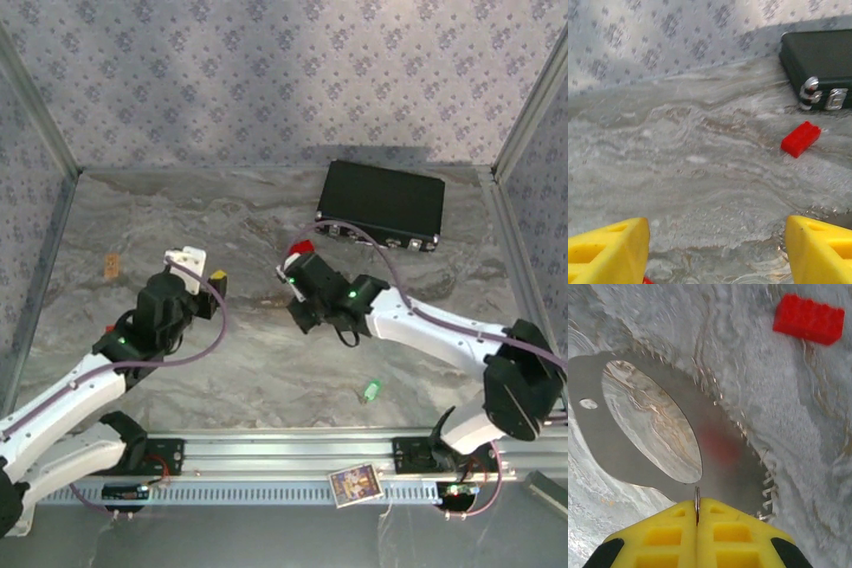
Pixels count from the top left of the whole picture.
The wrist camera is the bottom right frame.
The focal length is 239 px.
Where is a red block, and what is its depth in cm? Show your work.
Position in the image: (809, 318)
Edge pixels: (776, 310), (842, 330)
Apparent size = sqrt((842 - 776)^2 + (330 - 310)^2) = 69 px
Physical size: about 6.7 cm
Depth = focal length * physical size / apparent size = 239 * 6.7 / 69 = 23.2 cm
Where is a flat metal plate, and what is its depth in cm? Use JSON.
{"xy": [742, 464], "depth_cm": 22.1}
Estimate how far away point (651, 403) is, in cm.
22.1
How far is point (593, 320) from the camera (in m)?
0.227
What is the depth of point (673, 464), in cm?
21.4
